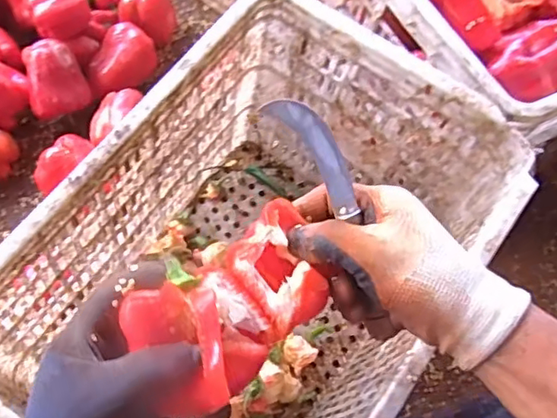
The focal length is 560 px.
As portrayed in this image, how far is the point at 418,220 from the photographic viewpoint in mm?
369

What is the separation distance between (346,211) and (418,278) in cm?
6.7

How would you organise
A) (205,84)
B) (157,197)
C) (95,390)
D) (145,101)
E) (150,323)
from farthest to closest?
(157,197) > (205,84) > (145,101) > (150,323) > (95,390)

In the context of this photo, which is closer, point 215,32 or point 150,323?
point 150,323

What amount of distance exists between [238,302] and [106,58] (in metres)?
0.611

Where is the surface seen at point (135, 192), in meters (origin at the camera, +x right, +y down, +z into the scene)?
(-0.162, -0.018, 0.620)

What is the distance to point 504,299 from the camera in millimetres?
345

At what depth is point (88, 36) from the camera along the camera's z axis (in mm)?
845

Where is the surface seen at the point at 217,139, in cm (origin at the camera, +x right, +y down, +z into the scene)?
(-8.5, -9.2, 76.3)

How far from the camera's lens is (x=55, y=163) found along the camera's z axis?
0.729 meters

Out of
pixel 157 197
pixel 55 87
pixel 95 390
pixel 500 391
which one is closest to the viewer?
pixel 95 390

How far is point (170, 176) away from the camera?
0.693 meters

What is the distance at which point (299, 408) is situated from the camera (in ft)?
2.285

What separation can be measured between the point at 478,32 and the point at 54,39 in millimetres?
560

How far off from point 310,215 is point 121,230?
1.044ft

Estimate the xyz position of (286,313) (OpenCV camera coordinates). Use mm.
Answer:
(4, 68, 362)

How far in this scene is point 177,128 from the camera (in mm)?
626

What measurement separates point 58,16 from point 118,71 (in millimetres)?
110

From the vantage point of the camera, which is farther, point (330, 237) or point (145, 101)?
point (145, 101)

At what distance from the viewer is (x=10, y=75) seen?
0.780 m

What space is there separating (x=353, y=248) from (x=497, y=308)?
0.289 feet

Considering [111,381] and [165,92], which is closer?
[111,381]

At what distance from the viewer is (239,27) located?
0.640 meters
